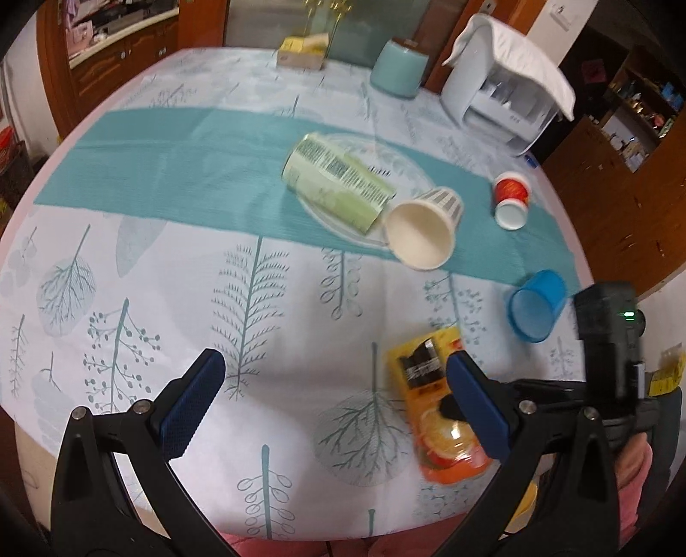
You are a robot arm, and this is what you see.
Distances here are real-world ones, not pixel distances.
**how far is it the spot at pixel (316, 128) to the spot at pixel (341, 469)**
approximately 418 millimeters

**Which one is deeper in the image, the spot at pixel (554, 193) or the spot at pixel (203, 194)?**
the spot at pixel (554, 193)

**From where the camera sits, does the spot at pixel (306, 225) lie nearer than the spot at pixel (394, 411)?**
no

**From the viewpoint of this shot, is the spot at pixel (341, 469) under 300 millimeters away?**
yes

